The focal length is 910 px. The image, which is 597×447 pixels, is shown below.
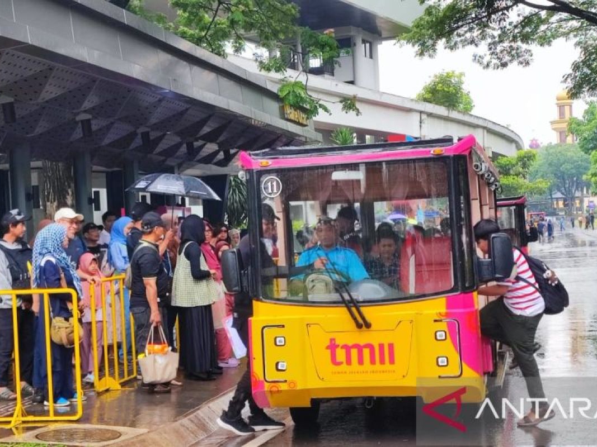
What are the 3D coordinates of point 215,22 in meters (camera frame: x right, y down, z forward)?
(-1.83, -4.41, 19.92)

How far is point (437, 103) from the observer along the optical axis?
167ft

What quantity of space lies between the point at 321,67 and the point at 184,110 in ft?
94.7

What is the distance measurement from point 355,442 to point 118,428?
1977mm

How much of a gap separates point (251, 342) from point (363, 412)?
1.80 m

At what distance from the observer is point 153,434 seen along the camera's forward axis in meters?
7.30

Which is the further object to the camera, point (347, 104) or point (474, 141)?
point (347, 104)

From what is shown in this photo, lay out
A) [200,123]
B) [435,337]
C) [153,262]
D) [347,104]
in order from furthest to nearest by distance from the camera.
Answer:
[347,104], [200,123], [153,262], [435,337]

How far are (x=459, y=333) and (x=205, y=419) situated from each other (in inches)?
104

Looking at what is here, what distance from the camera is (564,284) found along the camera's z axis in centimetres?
2290

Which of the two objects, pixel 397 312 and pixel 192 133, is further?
pixel 192 133

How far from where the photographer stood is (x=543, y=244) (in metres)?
55.0

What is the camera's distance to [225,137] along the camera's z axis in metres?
17.0

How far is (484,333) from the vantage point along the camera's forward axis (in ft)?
24.9

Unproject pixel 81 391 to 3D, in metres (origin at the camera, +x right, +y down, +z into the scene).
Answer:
(-2.08, 1.61, 8.71)

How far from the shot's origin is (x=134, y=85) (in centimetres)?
1120

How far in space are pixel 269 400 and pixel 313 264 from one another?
3.70 ft

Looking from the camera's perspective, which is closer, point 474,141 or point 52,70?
point 474,141

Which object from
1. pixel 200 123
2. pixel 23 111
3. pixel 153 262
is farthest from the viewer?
pixel 200 123

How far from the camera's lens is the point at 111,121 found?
13.5 meters

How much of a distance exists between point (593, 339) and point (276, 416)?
20.3 ft

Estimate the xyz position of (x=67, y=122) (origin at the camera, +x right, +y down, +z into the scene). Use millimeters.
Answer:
(-3231, -1420, 12684)

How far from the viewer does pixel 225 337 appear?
1081cm
